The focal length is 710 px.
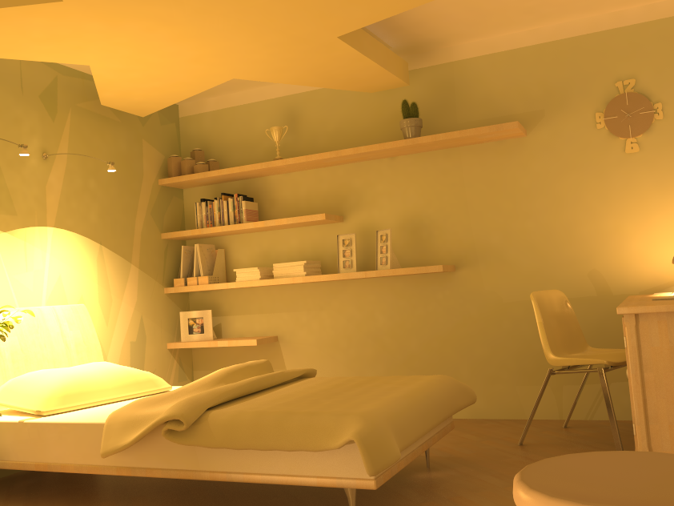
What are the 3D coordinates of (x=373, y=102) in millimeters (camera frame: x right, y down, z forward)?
(249, -1027, 4843)

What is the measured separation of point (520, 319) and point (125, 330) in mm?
2576

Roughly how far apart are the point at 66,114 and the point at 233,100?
1.31 meters

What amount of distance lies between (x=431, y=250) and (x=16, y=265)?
8.26 feet

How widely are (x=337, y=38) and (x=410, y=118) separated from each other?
3.27 ft

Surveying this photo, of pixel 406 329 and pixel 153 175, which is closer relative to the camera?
pixel 406 329

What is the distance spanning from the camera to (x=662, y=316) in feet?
9.09

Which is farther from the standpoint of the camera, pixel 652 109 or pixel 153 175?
pixel 153 175

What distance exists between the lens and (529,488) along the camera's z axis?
1.05 metres

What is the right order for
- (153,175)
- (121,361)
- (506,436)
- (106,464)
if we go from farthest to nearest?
1. (153,175)
2. (121,361)
3. (506,436)
4. (106,464)

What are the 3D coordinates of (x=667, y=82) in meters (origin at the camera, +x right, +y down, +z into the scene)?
(1.90, -0.98, 4.11)

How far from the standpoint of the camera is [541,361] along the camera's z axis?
14.3ft

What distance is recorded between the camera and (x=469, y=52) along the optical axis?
4580 mm

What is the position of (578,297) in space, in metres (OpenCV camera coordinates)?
(1.44, 0.26, 4.28)

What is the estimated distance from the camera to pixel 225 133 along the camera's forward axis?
533 cm

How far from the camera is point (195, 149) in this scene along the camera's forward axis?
5.27m

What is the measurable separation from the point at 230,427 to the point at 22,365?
5.45 feet

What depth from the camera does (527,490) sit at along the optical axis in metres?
1.04

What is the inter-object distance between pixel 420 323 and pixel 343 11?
7.11 ft

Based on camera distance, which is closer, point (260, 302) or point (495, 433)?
point (495, 433)

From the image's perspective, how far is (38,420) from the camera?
3.11m

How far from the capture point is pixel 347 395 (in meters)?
2.97

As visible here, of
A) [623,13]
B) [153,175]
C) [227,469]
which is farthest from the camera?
[153,175]
